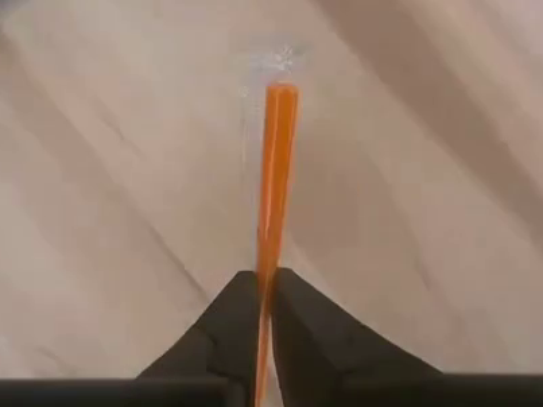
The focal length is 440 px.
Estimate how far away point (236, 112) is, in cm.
17.8
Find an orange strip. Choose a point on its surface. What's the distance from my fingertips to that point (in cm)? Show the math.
Where the fingertips would meet: pixel (266, 288), depth ≈ 10.9 cm
Orange strip: pixel (283, 95), depth ≈ 17.6 cm
Ahead = object depth - fingertip depth = 17.6 - 10.9 = 6.7 cm
Right of the fingertips ≈ 1.3 cm
Down from the fingertips ≈ -6.6 cm
Total distance = sqrt(ahead^2 + right^2 + down^2) = sqrt(6.7^2 + 1.3^2 + (-6.6)^2) = 9.5 cm
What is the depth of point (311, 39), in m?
0.172
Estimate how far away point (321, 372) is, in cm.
6.8
